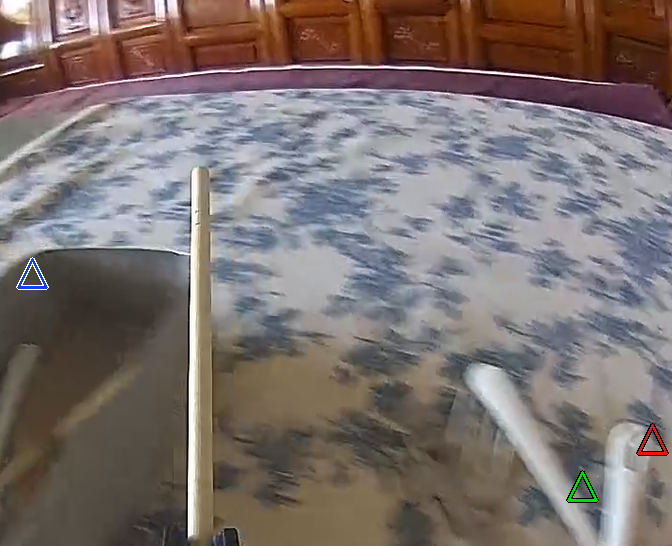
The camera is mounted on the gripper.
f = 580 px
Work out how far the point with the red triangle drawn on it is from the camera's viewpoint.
The depth is 0.228 m.
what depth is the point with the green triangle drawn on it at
Its depth is about 0.211 m.
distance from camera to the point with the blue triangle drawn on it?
That's 0.290 m.
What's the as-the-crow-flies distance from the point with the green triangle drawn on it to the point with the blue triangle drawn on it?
~0.294 m
